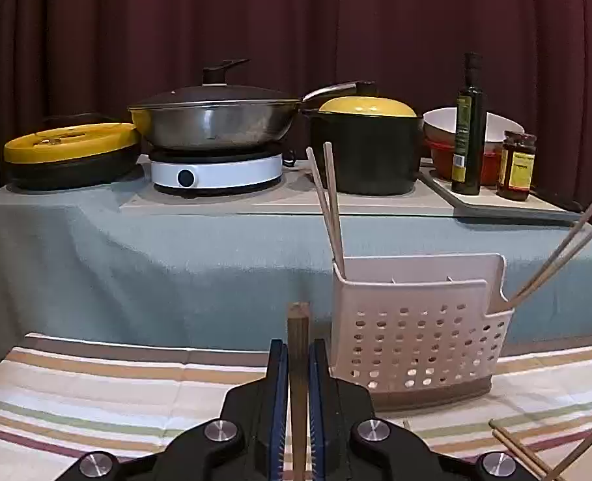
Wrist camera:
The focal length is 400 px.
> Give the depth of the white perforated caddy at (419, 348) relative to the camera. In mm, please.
About 361 mm
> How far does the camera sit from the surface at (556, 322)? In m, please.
About 0.598 m
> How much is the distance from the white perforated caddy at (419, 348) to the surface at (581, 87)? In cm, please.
About 92.8 cm
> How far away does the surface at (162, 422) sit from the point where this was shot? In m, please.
About 0.358 m
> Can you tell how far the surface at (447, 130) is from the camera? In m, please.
About 0.781 m
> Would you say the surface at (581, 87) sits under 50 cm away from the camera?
No
